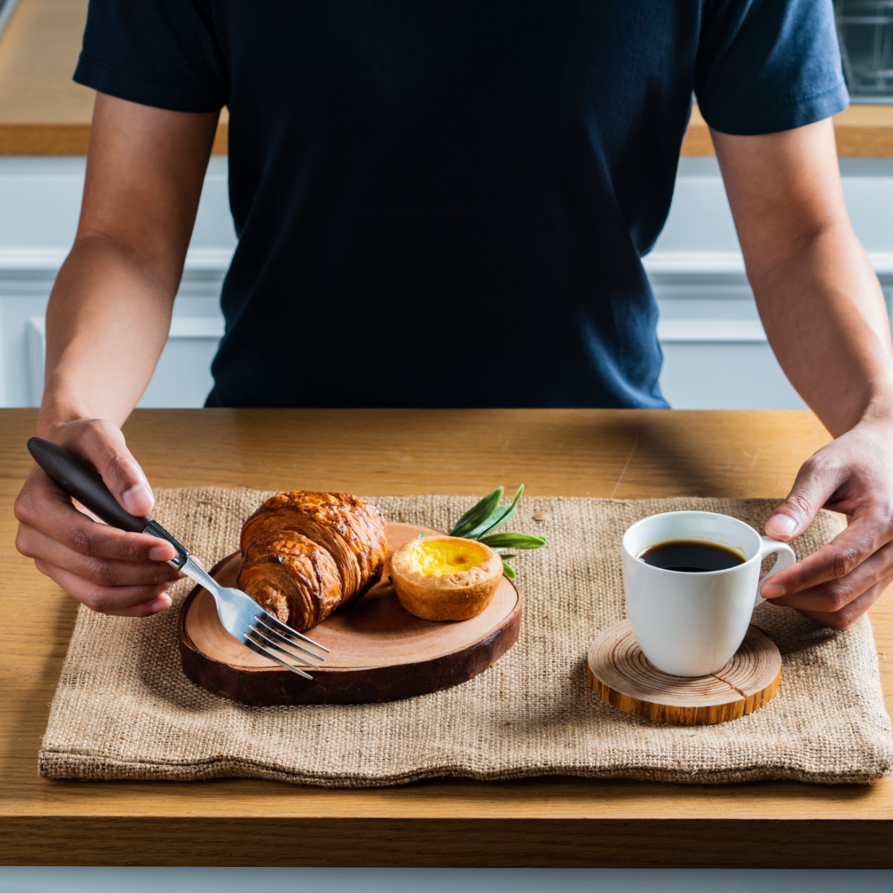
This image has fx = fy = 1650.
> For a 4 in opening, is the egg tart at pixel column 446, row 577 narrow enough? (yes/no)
Yes
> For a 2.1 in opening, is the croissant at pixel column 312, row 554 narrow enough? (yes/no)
No
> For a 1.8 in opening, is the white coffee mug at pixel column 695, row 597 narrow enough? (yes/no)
No
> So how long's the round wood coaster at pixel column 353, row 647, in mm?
Roughly 211 mm.
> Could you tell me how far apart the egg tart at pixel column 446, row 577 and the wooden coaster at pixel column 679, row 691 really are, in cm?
Somewhere around 16.5 cm.
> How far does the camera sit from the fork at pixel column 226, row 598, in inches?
41.7 in, roughly.
